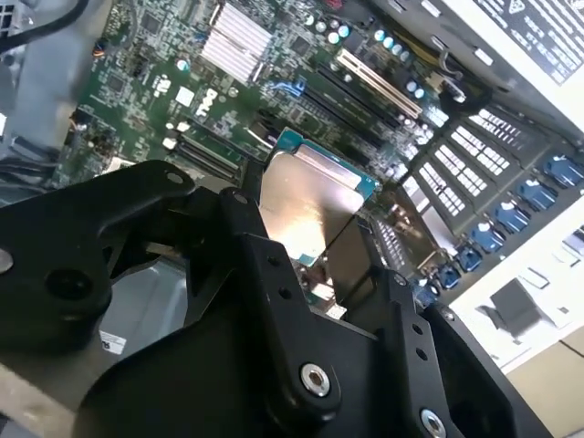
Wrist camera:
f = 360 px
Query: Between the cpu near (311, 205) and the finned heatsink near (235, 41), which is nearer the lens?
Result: The nearer one is the cpu.
